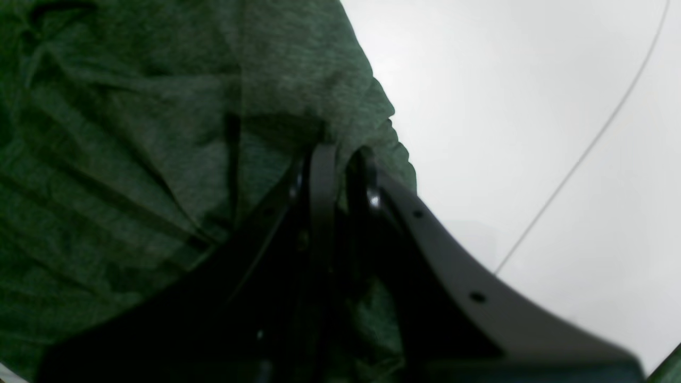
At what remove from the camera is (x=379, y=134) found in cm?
11.9

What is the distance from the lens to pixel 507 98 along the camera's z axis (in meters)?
0.13

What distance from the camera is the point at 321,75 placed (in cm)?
11.0

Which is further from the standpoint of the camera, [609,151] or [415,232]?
[609,151]

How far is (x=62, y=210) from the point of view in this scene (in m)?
0.12

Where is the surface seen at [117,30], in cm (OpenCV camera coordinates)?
(-8.3, -6.0, 10.7)

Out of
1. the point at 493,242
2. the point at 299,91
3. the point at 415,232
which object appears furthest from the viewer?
the point at 493,242

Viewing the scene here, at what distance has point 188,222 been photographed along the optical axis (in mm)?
123

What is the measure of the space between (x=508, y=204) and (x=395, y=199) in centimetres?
8.7

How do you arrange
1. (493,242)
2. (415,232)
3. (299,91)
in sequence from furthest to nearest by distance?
(493,242)
(299,91)
(415,232)

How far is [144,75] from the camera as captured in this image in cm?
11.3

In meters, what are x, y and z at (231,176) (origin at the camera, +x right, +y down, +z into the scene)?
(-0.046, -0.006, 0.122)

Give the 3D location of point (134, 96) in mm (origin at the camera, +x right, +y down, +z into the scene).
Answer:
(-80, -37, 112)

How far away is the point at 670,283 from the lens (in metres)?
0.16

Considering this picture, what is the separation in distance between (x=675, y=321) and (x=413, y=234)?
219 millimetres

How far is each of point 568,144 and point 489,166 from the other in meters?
0.04

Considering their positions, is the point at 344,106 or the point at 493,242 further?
the point at 493,242

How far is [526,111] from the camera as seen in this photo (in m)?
0.13

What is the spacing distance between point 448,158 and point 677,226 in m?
0.14

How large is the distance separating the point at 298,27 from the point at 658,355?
0.28m

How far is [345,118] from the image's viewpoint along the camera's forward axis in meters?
0.11

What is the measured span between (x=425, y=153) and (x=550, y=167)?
0.203 feet
